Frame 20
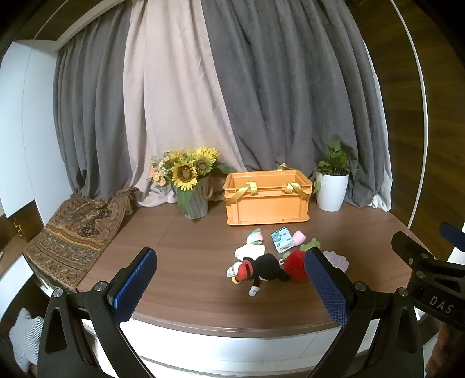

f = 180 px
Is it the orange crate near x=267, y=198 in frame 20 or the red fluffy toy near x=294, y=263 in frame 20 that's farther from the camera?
I'd go with the orange crate.
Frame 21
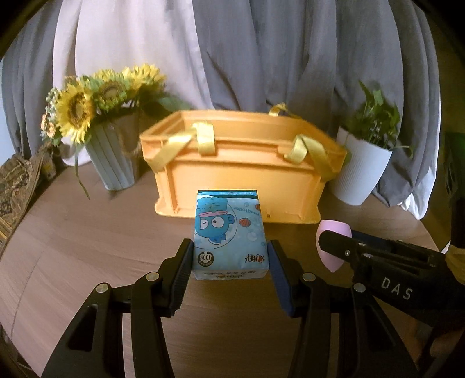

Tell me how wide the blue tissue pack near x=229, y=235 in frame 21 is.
It's about 4.8 cm across.
